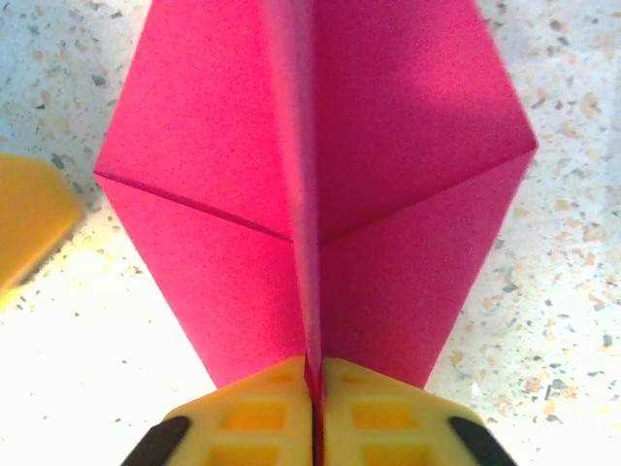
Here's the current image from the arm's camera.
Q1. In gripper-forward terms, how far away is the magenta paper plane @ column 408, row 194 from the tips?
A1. Around 1.4 cm

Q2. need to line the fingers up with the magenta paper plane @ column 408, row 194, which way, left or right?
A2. Right

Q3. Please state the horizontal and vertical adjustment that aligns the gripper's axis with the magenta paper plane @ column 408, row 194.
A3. Right: 2.1 cm; up: 4.2 cm

